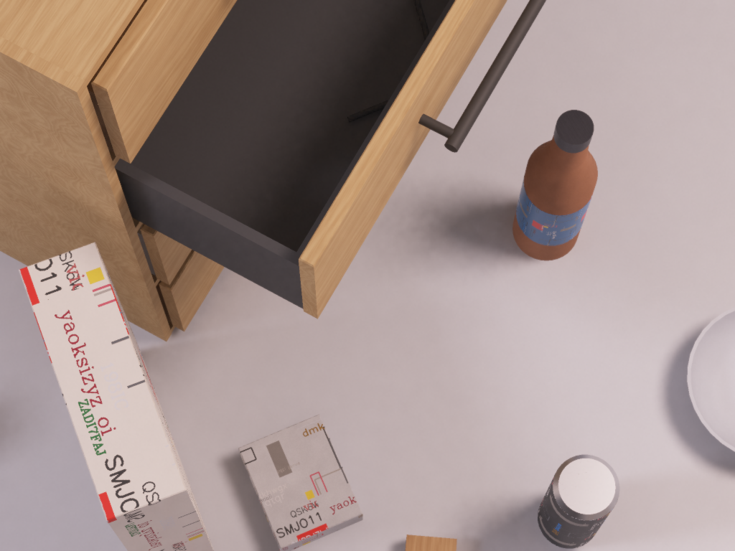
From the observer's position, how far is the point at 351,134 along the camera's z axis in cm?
133.6

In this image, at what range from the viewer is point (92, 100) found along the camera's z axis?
111.6cm

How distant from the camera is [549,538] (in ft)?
4.90

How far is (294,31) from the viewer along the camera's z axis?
4.474ft

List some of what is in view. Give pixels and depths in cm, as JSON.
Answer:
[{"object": "box", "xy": [301, 483], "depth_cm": 149.4}]

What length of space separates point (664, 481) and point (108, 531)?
0.48 meters

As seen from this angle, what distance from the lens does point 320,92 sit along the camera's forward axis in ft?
4.42

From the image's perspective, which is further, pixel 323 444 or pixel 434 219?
pixel 434 219

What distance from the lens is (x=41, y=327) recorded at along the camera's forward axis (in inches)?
50.07

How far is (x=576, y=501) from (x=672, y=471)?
6.94 inches

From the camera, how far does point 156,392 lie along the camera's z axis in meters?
1.55

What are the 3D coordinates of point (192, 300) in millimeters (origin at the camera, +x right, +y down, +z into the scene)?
(-152, 22, 1526)

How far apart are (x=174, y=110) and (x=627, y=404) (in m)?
0.49

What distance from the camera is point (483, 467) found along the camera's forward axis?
5.012 ft

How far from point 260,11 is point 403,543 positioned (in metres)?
0.47

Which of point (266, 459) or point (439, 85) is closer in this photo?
point (439, 85)

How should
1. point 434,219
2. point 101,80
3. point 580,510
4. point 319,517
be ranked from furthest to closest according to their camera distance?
point 434,219, point 319,517, point 580,510, point 101,80

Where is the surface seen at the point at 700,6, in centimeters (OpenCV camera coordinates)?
(31.7, -25.6, 167.3)
